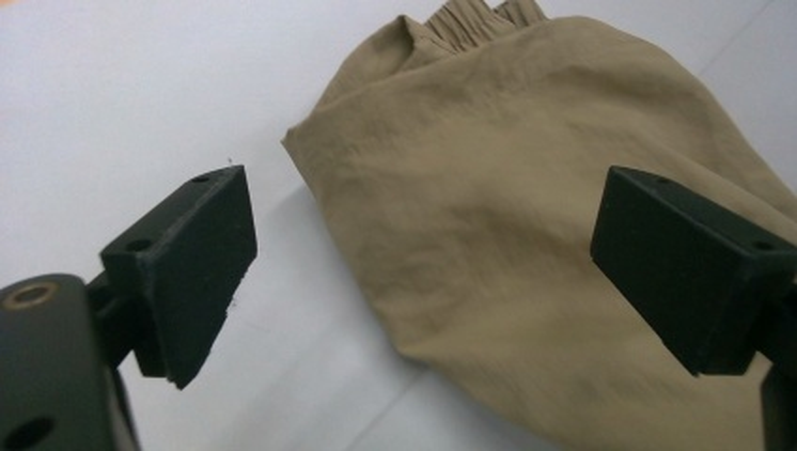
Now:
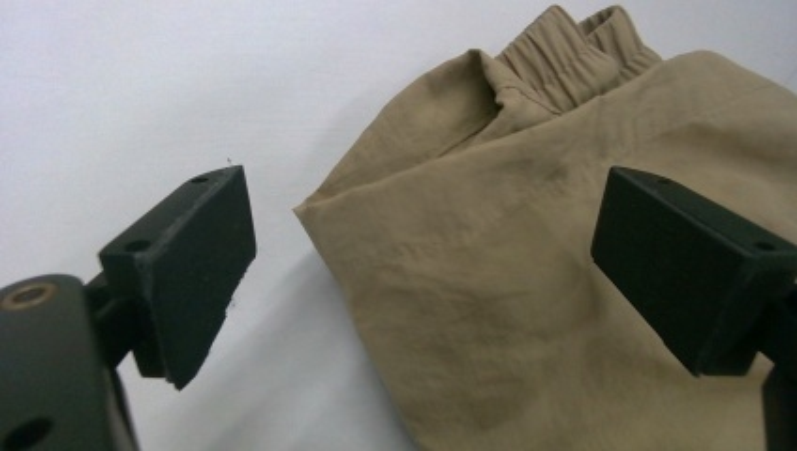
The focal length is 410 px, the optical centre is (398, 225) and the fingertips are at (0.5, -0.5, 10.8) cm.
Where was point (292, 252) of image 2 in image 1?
[283, 187]
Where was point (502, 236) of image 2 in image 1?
[421, 140]
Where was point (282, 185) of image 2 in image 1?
[276, 139]
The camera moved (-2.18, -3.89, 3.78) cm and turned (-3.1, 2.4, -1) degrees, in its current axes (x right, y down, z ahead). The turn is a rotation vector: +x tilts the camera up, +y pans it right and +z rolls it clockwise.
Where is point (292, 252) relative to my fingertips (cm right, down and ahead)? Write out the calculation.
In image 1: (283, 187)
Lens distortion: small
Corrected for the turn = (283, 187) rotated by (3.1, -2.4, 1) degrees = (264, 162)
Shift in y = 162 - 252 = -90 px
Pixels from centre = 162 - 225 = -63 px
Depth = (focal length × move down - pixels from centre × move ahead) / shift = (410 × (-3.89) - (-63) × 3.78) / (-90) = (-1594.9 - (-238.14)) / (-90) = -1356.76 / (-90) = 15.1 cm
Right of the camera = (x - centre x) × depth / focal length = (292 - 398) × 15.1 / 410 = -3.9 cm
Down from the camera = (y - centre y) × depth / focal length = (252 - 225) × 15.1 / 410 = 1.0 cm
Offset = (right, down, depth) - fingertips = (-3.9, 1.0, 15.1) - (0.5, -0.5, 10.8) = (-4.4, 1.5, 4.3) cm
If I closed now, would that point be between the fingertips? no
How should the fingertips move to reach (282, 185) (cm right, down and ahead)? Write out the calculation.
In image 1: (276, 139)
Lens distortion: small
Corrected for the turn = (276, 139) rotated by (3.1, -2.4, 1) degrees = (257, 112)
Shift in y = 112 - 185 = -73 px
Pixels from centre = 112 - 225 = -113 px
Depth = (focal length × move down - pixels from centre × move ahead) / shift = (410 × (-3.89) - (-113) × 3.78) / (-73) = (-1594.9 - (-427.14)) / (-73) = -1167.76 / (-73) = 16.0 cm
Right of the camera = (x - centre x) × depth / focal length = (282 - 398) × 16.0 / 410 = -4.5 cm
Down from the camera = (y - centre y) × depth / focal length = (185 - 225) × 16.0 / 410 = -1.6 cm
Offset = (right, down, depth) - fingertips = (-4.5, -1.6, 16.0) - (0.5, -0.5, 10.8) = (-5.0, -1.1, 5.2) cm
If I closed now, would that point be between the fingertips? no
